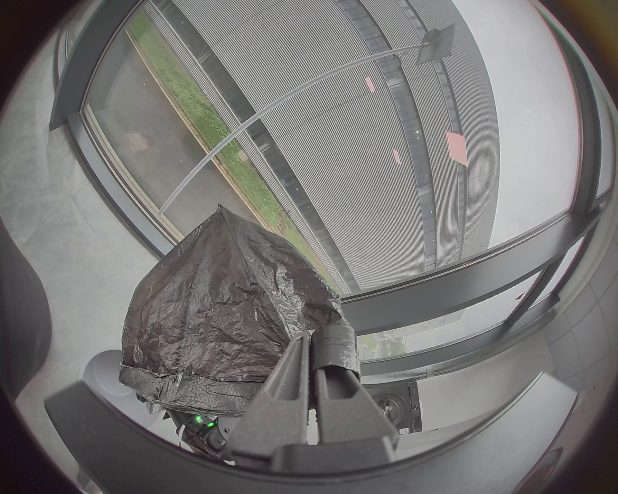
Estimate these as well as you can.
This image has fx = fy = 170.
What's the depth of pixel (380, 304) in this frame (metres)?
0.642 metres

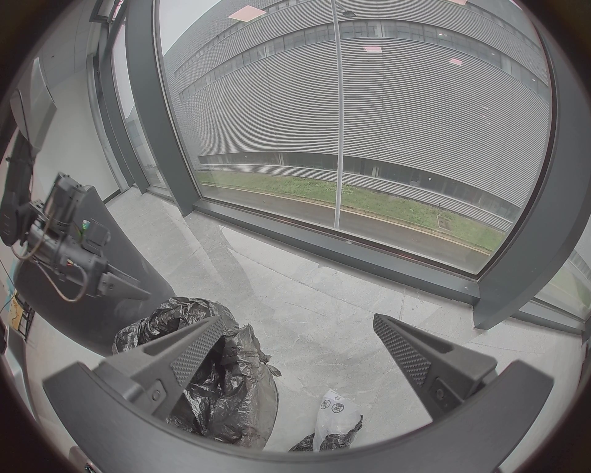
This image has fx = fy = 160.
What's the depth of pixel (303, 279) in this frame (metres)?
0.484 metres

